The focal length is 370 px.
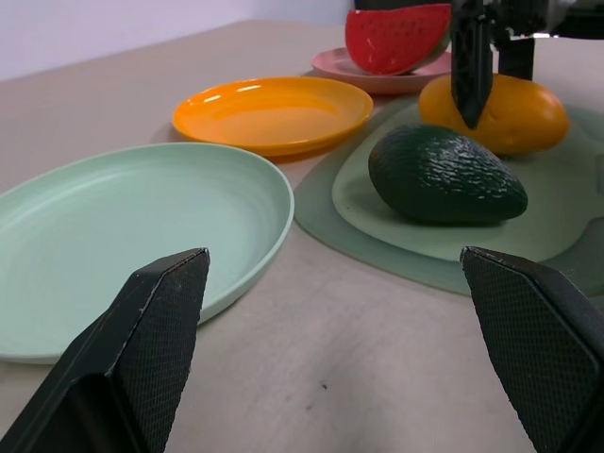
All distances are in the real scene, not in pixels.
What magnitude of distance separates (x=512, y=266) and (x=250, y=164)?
215 mm

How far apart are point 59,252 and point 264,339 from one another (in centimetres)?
14.4

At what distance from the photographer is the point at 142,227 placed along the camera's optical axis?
9.33 inches

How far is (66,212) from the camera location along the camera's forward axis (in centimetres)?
25.3

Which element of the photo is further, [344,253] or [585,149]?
[585,149]

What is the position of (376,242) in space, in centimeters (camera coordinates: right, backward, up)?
(4.2, -21.3, -0.7)

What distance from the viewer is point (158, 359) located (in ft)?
0.23

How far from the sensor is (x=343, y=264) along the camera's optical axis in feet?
0.67

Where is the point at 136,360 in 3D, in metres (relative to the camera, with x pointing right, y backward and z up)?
(-0.028, -0.062, -0.022)

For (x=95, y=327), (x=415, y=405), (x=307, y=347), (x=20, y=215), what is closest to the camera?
(x=95, y=327)

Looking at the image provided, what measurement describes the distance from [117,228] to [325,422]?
17.8 cm

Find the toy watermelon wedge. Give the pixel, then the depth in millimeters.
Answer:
(396, 39), 409 millimeters

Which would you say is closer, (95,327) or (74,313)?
(95,327)

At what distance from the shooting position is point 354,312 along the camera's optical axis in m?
0.18

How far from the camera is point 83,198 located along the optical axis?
0.27 m

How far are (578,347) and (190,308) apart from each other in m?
0.08

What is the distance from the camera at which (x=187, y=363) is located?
8.3 cm

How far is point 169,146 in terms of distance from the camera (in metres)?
0.29
